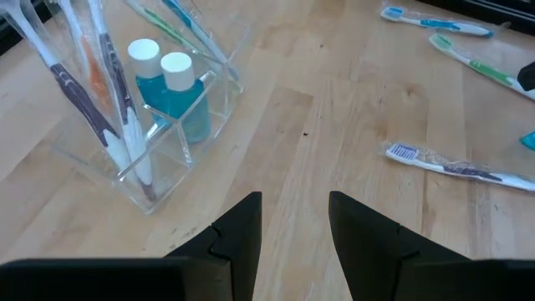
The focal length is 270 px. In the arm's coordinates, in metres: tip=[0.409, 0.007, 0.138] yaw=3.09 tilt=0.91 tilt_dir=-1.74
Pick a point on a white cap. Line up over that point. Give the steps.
White cap: at (175, 63)
Spot straight below the gripper: (258, 263)
Gap right in the picture ≈ -0.074 m
Gap up in the picture ≈ 0.118 m
Picture right, in the arm's axes = (cos(yaw), sin(yaw)) = (cos(3.09), sin(3.09)) = (-0.999, 0.052)
Picture up, in the arm's axes = (-sin(yaw), cos(yaw)) = (-0.052, -0.999)
Move = gap right · picture right + gap up · picture up = -0.074 · (-0.999, 0.052) + 0.118 · (-0.052, -0.999) = (0.068, -0.122) m
Goal = tip + move = (0.409, 0.007) + (0.068, -0.122) = (0.477, -0.115) m
Length of the move = √(0.068² + (-0.122)²) = 0.140 m
Already lined up (within 0.02 m)? 0.140 ≥ 0.02, so no
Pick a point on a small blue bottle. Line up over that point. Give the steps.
Small blue bottle: at (185, 91)
Spot straight below the gripper: (258, 263)
Gap right in the picture ≈ -0.068 m
Gap up in the picture ≈ 0.107 m
Picture right, in the arm's axes = (cos(yaw), sin(yaw)) = (cos(3.09), sin(3.09)) = (-0.999, 0.052)
Picture up, in the arm's axes = (-sin(yaw), cos(yaw)) = (-0.052, -0.999)
Move = gap right · picture right + gap up · picture up = -0.068 · (-0.999, 0.052) + 0.107 · (-0.052, -0.999) = (0.062, -0.110) m
Goal = tip + move = (0.409, 0.007) + (0.062, -0.110) = (0.471, -0.103) m
Length of the move = √(0.062² + (-0.110)²) = 0.126 m
Already lined up (within 0.02 m)? 0.126 ≥ 0.02, so no
